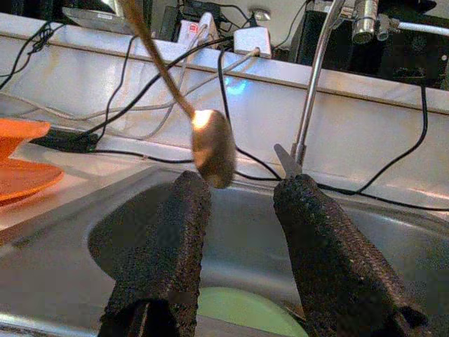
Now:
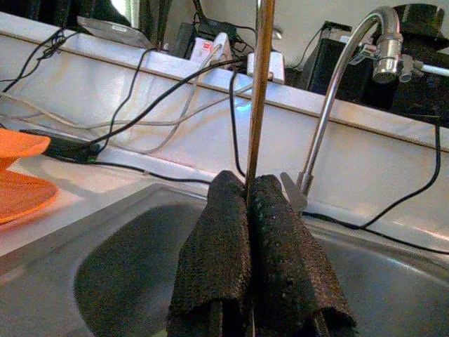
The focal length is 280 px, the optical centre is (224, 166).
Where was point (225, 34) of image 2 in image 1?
[210, 14]
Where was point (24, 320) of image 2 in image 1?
[46, 266]
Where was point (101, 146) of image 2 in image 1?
[98, 135]
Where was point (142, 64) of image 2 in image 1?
[131, 50]
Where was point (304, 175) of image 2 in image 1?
[297, 145]
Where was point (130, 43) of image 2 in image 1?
[117, 31]
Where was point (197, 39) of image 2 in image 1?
[183, 22]
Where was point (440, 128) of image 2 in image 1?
[426, 89]
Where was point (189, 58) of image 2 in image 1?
[176, 41]
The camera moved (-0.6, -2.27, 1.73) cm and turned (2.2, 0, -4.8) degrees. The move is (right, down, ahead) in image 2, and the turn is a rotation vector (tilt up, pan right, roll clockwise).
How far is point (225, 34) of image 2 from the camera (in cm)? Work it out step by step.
Same point in image 1: (210, 14)
Lens distortion: small
Without the rotation = (210, 14) rotated by (-2.2, 0, 4.8) degrees = (222, 27)
Shift in y = 27 - 34 = -7 px, too small to triangulate
Depth ≈ 53.5 cm
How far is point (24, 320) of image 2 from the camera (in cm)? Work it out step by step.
Same point in image 1: (46, 266)
Lens distortion: small
Without the rotation = (46, 266) rotated by (-2.2, 0, 4.8) degrees = (35, 263)
Shift in y = 263 - 320 = -57 px
Pixels from centre = 263 - 166 = 97 px
Depth = (focal length · move down - pixels from centre · move ahead) / shift = (280 · (-2.27) - 97 · 1.73) / (-57) = (-635.6 - 167.81) / (-57) = -803.41 / (-57) = 14.1 cm
